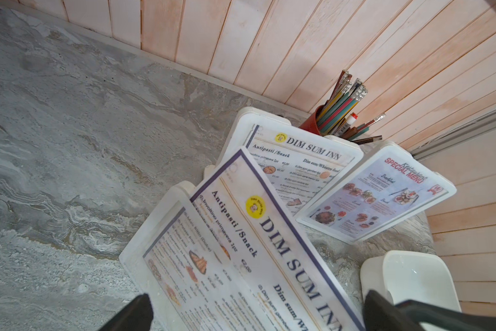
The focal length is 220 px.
Hey, can you tell whether the gripper is left or right of the red pencil cup at (317, 118) in this picture? left
To place the SPECIAL MENU at (378, 194) at the horizontal centre of the image, should we move it left or right? left
For the red pencil cup at (317, 118) to reach the SPECIAL MENU at (378, 194), which vertical direction in the image does it need to move? down
would the gripper's fingertips end up beyond the SPECIAL MENU at (378, 194) after going 51 cm forward? yes
